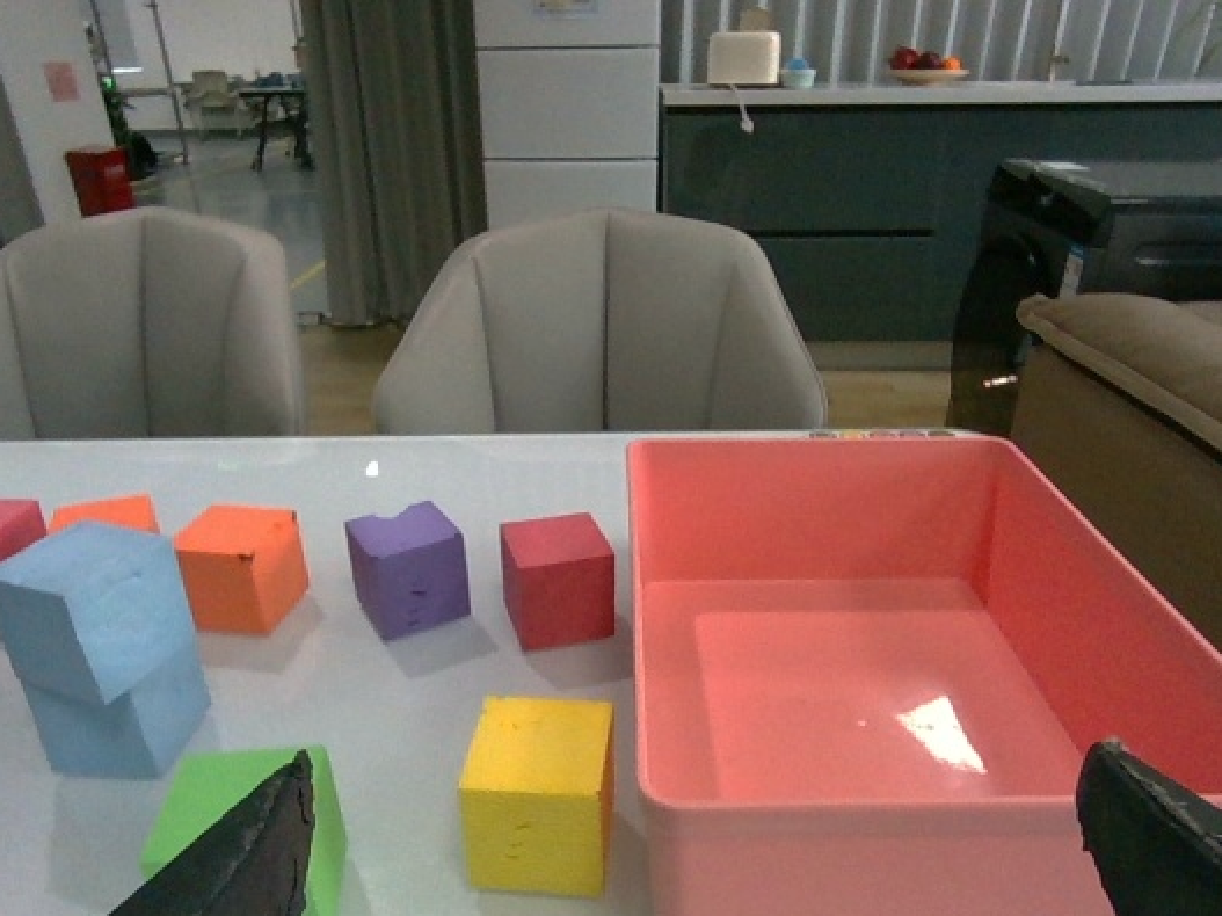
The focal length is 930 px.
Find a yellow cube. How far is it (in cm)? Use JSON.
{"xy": [539, 771], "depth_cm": 38.8}
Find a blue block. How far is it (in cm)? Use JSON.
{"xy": [89, 608], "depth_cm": 41.8}
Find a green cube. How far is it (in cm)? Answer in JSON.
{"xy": [207, 782], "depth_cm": 38.1}
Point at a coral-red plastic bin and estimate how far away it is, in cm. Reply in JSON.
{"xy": [889, 636], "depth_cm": 57.7}
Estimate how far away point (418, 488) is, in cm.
78.1
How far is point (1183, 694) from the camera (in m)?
0.398
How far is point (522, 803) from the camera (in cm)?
38.4
